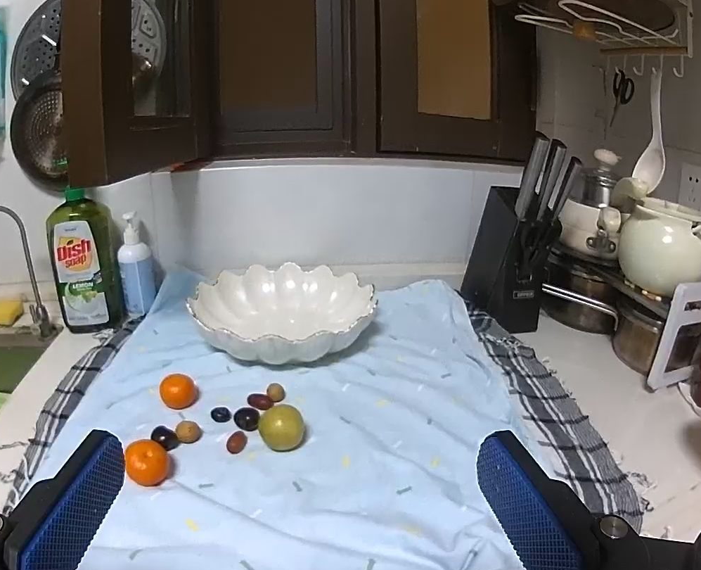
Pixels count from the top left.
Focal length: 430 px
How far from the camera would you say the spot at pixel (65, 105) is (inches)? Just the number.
14.9

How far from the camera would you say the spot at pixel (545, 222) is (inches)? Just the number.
24.5

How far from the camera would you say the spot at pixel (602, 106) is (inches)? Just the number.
27.6

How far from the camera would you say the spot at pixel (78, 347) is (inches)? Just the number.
23.3

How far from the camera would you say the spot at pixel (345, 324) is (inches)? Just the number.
26.3

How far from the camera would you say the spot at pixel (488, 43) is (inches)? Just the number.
30.9

